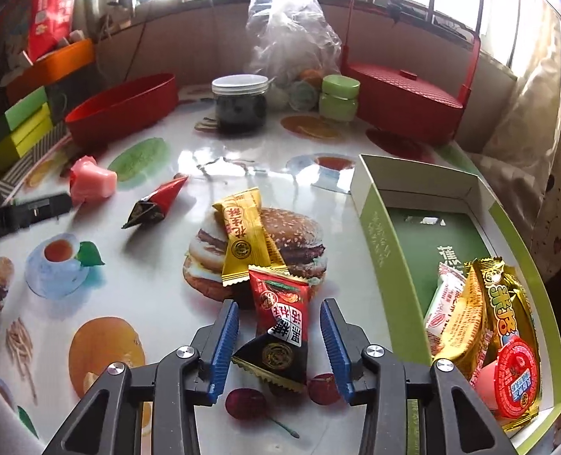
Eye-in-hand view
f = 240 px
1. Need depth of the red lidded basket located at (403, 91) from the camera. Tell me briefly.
It's roughly 25.8 cm from the lens.
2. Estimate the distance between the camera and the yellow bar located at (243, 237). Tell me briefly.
About 14.4 cm.
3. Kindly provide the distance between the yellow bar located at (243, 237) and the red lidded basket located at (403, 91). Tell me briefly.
I get 29.3 cm.
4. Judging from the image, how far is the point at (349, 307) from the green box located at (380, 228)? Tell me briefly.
That's roughly 5.3 cm.
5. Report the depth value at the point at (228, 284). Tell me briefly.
13.0 cm, roughly.
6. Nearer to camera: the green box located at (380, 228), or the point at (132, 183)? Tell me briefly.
The green box located at (380, 228), it seems.
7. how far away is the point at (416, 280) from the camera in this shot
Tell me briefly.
It's roughly 14.5 cm from the lens.
